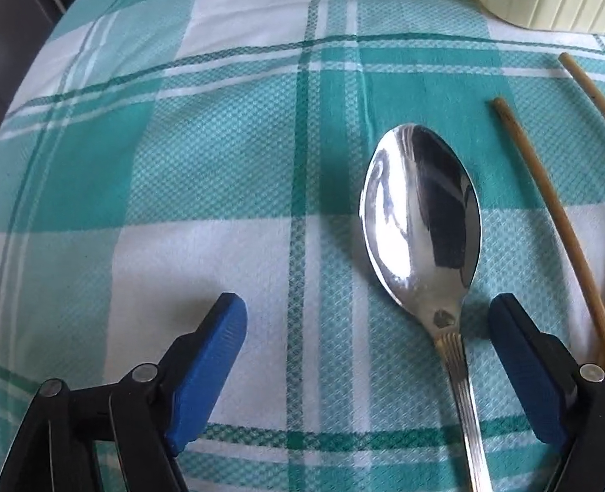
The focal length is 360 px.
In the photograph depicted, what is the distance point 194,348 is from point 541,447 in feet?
0.379

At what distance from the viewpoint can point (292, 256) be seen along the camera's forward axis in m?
0.130

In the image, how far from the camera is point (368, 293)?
0.121 m

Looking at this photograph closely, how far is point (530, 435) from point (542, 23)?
0.202 meters

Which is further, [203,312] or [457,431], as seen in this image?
[203,312]

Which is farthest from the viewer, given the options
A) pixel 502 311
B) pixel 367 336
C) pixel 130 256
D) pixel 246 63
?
pixel 246 63

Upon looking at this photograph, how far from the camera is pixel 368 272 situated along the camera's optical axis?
0.123 meters

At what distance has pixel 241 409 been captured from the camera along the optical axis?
0.380 feet

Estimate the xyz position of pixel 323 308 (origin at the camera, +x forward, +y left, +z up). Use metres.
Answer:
(0.122, -0.007, -0.021)

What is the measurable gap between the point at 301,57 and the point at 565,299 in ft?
0.519

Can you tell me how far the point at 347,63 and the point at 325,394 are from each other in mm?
141

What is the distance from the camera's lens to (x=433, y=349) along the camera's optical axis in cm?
11.1

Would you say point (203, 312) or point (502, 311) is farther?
point (203, 312)

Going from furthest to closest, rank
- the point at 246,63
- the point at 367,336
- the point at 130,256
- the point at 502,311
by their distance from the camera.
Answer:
1. the point at 246,63
2. the point at 130,256
3. the point at 367,336
4. the point at 502,311

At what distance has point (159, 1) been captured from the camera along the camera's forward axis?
209 millimetres

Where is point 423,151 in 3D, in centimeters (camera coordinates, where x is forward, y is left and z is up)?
(11.7, -4.1, 3.2)

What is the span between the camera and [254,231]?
13.6 centimetres

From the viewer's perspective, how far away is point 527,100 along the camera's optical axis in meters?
0.133

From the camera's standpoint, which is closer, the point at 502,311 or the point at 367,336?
the point at 502,311

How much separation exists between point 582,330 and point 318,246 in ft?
0.337

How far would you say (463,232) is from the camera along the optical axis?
0.368 feet

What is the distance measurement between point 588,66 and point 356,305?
176mm

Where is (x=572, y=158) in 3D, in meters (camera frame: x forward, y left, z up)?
(0.120, -0.114, 0.035)
